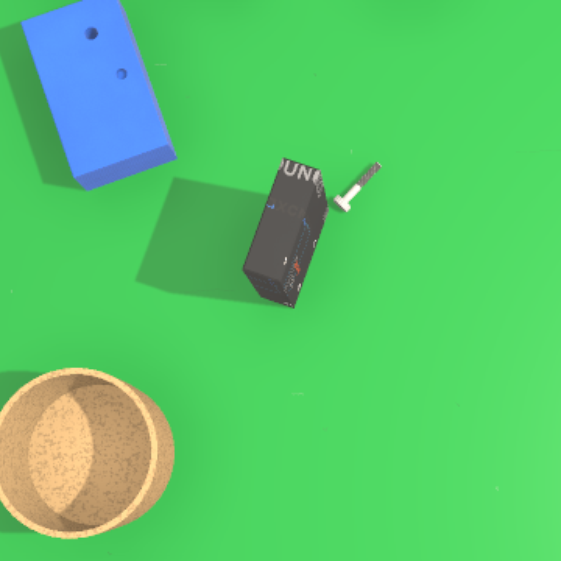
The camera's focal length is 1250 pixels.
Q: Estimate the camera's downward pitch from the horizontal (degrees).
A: 80
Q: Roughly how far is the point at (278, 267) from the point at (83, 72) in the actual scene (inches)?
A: 6
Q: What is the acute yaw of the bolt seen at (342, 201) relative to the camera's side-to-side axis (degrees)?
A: 47
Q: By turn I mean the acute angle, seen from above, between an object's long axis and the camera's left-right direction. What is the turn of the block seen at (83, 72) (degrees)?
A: 70
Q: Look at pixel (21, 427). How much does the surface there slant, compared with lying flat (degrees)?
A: 88
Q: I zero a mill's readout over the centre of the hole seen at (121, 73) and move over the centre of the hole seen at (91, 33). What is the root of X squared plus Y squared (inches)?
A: 1
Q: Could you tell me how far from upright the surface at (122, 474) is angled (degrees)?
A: 90
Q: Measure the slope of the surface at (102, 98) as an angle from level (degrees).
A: 0
